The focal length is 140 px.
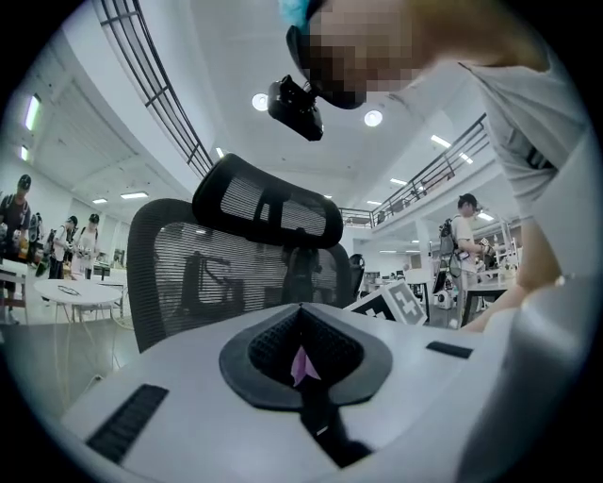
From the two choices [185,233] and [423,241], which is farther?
[423,241]

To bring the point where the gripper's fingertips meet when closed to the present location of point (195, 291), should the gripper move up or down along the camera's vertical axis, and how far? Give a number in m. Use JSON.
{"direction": "down", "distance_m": 0.033}

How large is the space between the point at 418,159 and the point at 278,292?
6.45 m

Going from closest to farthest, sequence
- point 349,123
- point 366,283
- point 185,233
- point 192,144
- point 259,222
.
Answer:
point 185,233 → point 259,222 → point 192,144 → point 349,123 → point 366,283

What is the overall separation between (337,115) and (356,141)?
1.11 metres

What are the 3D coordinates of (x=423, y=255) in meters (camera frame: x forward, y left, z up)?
(2.742, -2.941, -0.423)

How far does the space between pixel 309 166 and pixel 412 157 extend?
3.92 m

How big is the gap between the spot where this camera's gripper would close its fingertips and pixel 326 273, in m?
0.26

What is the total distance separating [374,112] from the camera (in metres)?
2.57

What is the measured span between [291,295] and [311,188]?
6.77 m

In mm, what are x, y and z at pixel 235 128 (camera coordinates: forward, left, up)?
(3621, 2044, 3440)

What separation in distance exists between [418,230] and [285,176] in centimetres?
536.3

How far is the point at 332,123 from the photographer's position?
3.60 meters

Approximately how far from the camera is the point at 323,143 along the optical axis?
4358 mm

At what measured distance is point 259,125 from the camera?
3.75 meters

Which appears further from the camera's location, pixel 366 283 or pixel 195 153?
pixel 366 283

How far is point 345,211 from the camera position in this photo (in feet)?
17.71

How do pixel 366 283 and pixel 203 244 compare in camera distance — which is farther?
pixel 366 283

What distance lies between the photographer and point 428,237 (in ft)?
9.08

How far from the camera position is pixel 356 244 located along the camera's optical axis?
5.39m

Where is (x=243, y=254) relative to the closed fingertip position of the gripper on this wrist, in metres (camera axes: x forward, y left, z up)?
(0.147, 0.114, 0.022)

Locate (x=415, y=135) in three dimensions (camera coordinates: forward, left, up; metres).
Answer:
(3.147, -3.668, 3.227)

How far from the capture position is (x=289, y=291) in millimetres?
291

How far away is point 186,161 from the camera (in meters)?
2.10

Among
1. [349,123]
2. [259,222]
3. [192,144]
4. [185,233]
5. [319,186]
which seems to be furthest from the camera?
[319,186]

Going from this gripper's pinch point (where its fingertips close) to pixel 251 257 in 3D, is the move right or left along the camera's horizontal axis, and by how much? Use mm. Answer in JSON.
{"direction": "left", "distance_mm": 102}

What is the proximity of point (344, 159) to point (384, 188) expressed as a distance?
7.965 feet
